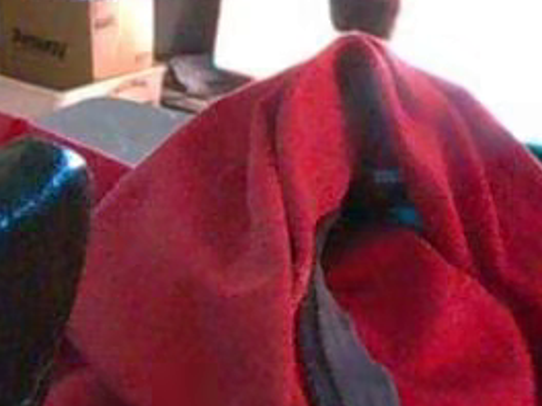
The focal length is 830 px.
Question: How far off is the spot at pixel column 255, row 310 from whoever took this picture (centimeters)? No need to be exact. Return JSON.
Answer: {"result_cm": 14}

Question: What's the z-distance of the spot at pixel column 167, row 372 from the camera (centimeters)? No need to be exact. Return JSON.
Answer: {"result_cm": 15}

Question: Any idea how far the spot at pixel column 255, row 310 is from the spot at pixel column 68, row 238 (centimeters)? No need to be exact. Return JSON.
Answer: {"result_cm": 5}

